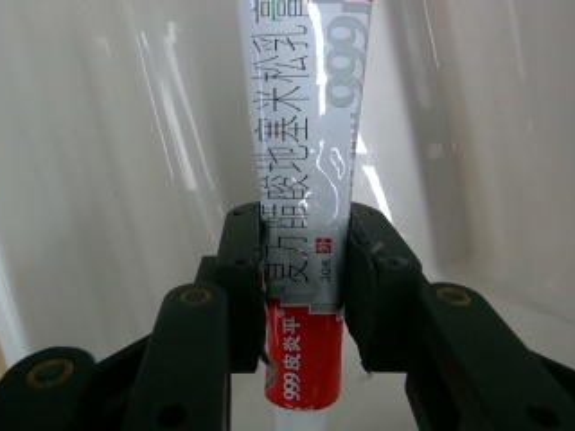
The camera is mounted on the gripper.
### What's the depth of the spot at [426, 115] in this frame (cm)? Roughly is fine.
roughly 20 cm

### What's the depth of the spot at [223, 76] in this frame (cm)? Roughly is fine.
roughly 20 cm

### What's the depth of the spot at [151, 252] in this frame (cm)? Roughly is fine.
roughly 21 cm

